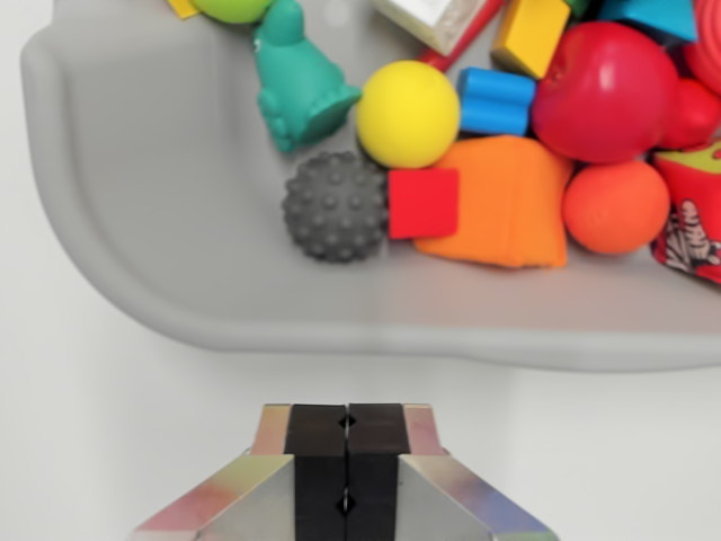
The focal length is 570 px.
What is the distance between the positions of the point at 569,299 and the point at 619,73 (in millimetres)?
125

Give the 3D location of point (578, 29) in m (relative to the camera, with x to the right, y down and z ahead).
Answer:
(0.117, -0.135, 0.319)

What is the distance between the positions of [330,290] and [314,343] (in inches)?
1.80

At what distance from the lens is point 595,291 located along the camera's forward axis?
34.6cm

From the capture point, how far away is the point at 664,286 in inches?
14.03

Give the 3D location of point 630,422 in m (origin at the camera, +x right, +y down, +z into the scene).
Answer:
(0.206, 0.117, 0.450)

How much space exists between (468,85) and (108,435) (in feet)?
1.180

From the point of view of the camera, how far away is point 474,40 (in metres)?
0.359

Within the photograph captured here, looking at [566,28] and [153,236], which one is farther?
[566,28]

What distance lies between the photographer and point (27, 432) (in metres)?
0.431

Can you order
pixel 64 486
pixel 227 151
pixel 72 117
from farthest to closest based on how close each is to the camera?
pixel 64 486
pixel 227 151
pixel 72 117

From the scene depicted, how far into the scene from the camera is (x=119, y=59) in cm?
28.7

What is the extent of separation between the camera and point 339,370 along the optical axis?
42.8 cm

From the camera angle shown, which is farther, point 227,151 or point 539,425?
point 539,425

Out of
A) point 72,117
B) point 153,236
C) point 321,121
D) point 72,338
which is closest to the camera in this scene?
point 72,117

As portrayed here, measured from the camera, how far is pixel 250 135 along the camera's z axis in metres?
0.362

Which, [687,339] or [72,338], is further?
[72,338]

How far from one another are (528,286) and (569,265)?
0.049 metres

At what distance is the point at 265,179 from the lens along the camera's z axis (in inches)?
14.61

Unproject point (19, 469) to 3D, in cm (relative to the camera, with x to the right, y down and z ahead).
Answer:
(-26.7, 15.1, 44.1)

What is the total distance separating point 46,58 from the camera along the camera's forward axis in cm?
25.4

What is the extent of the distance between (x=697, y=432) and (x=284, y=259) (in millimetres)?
357

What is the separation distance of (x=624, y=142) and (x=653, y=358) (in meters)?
0.120
